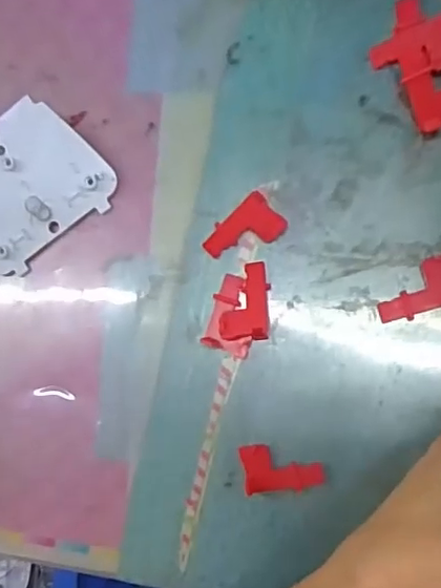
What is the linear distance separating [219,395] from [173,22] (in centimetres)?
19.0

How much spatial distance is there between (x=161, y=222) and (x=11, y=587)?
17.05 inches

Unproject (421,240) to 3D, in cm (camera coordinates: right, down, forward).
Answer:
(9.2, -2.3, 29.5)

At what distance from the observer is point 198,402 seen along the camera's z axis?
30.1 centimetres

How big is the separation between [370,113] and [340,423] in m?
0.15

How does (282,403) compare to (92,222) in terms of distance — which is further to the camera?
(92,222)

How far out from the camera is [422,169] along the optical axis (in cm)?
30.0

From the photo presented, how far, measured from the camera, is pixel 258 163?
1.034ft

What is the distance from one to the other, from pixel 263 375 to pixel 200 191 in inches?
3.85

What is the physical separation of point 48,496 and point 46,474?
0.01m

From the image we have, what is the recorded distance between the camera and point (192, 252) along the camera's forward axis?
313mm

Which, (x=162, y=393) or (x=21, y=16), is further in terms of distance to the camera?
(x=21, y=16)

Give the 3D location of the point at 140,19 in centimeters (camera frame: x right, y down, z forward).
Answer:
(-4.2, -13.9, 33.5)

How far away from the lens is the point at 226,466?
0.967 ft

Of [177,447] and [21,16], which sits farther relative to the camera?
[21,16]

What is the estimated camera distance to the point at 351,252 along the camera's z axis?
30.1 centimetres

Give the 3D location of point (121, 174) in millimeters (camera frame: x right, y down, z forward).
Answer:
(-51, -60, 322)

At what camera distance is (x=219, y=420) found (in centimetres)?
29.9

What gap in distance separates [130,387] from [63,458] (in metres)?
0.05

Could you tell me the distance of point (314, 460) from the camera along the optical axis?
28.7 cm

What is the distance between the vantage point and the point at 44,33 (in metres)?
0.34
